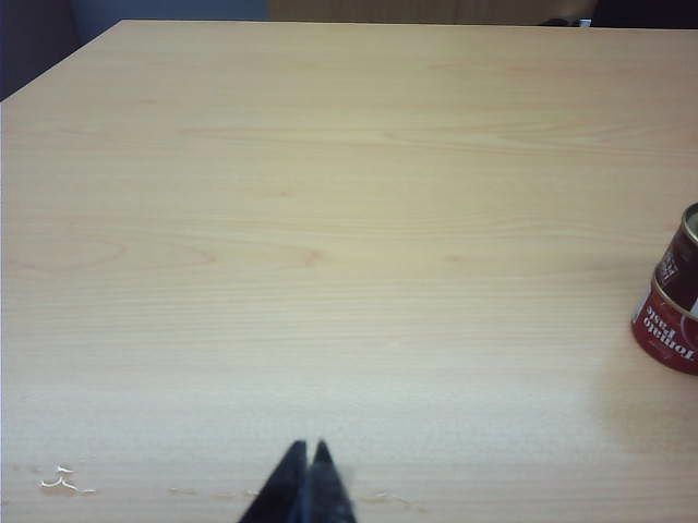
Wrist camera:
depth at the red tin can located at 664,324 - 251 mm
